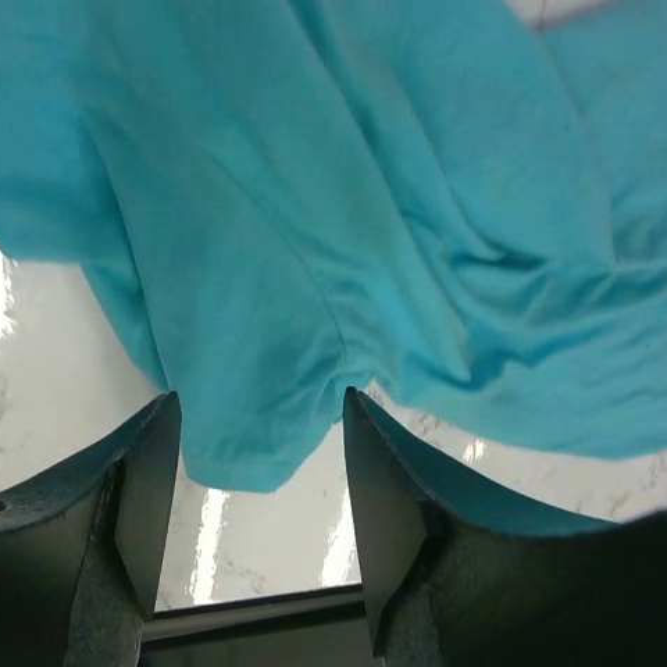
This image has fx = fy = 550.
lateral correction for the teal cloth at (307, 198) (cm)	right: 1.7
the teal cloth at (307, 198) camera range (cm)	19.0
